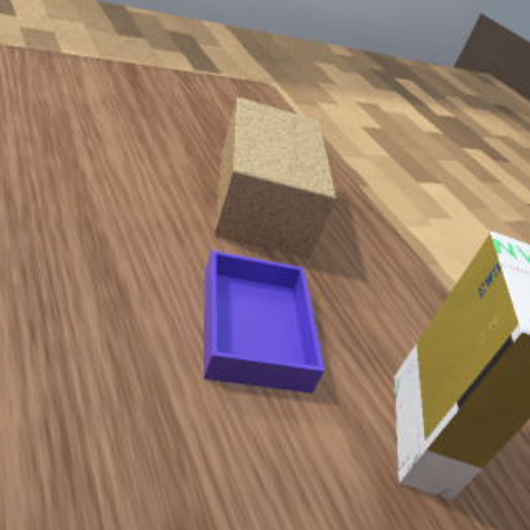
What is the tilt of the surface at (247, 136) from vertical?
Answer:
90 degrees.
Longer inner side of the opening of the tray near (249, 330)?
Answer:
62 mm.
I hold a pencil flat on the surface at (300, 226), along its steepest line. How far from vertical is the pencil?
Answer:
0 degrees.
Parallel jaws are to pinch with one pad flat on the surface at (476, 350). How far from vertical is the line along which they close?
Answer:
90 degrees.
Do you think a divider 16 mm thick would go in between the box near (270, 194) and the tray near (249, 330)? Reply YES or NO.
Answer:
YES.
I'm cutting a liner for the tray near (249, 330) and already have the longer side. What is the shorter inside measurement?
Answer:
43 mm.
